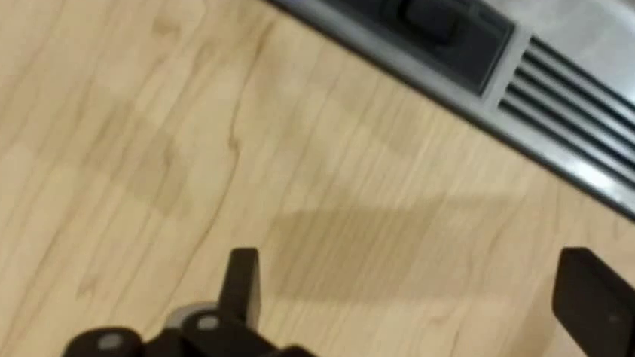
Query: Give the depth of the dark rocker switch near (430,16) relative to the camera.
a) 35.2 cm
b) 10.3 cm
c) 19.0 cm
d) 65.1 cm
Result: c)
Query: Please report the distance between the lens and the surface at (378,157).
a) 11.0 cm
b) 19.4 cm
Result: b)
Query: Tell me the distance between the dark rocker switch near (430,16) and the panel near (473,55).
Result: 2.2 cm
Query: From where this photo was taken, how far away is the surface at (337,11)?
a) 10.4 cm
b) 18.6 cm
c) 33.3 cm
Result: b)
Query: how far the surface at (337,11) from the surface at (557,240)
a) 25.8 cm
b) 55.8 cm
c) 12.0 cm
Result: c)
